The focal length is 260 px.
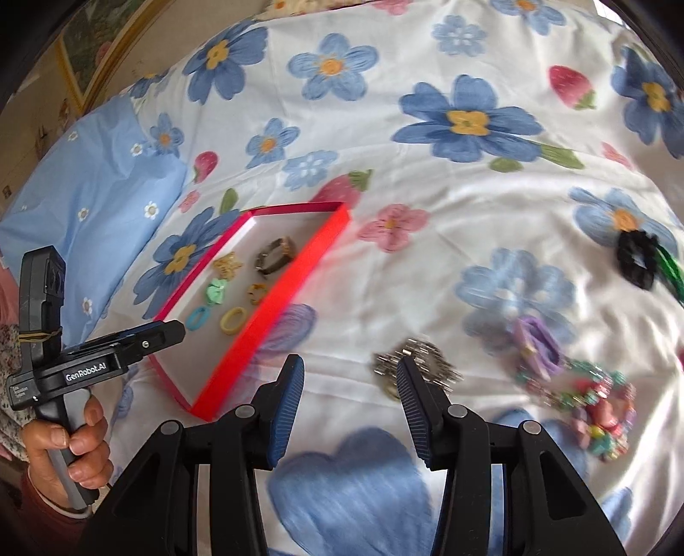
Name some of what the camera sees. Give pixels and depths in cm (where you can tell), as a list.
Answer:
- floral bedsheet [428, 205]: 27.8 cm
- silver chain [436, 364]

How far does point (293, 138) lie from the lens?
1.580 feet

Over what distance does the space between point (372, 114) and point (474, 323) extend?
0.451 metres

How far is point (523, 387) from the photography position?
0.136m

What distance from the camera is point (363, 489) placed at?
0.390ft

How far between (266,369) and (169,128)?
775 mm

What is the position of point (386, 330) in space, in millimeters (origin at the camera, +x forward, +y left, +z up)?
(202, -31, -30)

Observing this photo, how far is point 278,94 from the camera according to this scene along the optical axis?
0.431 m

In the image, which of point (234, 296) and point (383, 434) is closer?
point (383, 434)

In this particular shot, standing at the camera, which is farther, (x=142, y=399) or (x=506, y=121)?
(x=506, y=121)

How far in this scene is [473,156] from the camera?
0.318 meters

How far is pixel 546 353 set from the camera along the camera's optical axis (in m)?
0.135

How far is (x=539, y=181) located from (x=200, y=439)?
0.389m

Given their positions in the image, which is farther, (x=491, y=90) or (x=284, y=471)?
(x=491, y=90)

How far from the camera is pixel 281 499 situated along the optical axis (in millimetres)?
121

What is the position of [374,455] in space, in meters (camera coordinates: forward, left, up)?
(0.135, -0.016, -0.097)

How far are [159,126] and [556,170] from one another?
963 millimetres

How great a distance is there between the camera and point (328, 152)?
432mm
